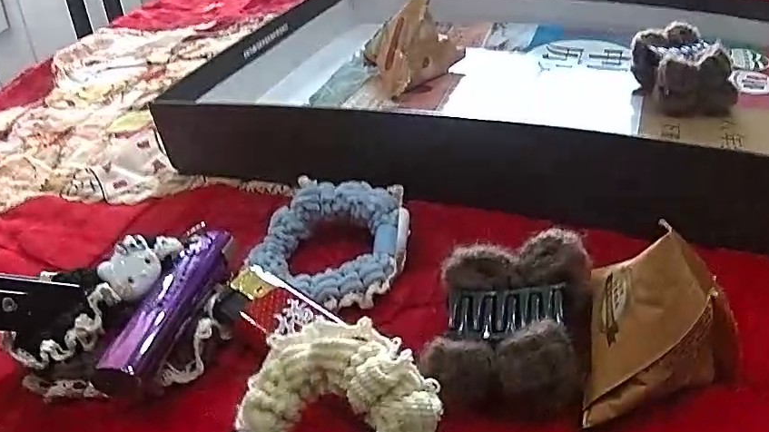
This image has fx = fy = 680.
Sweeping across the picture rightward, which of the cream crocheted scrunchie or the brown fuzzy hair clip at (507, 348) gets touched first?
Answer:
The cream crocheted scrunchie.
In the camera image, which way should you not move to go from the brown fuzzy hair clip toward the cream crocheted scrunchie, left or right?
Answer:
Right.
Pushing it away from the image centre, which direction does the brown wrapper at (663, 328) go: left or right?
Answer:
Right.
